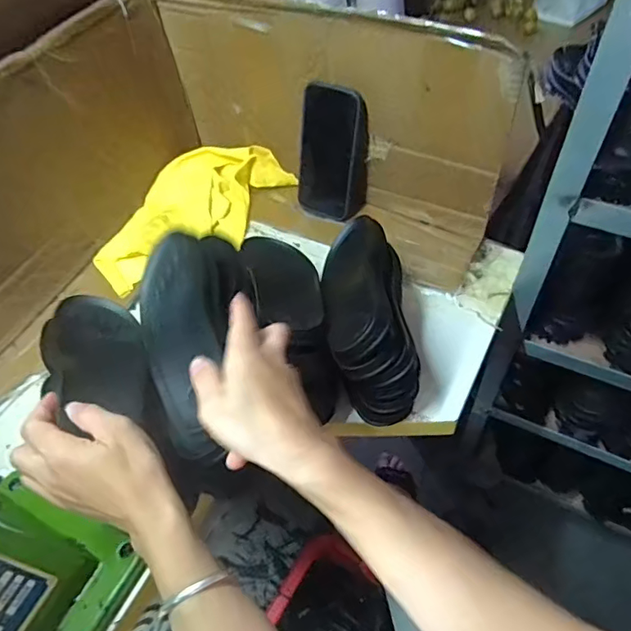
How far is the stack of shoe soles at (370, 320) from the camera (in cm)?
52.2
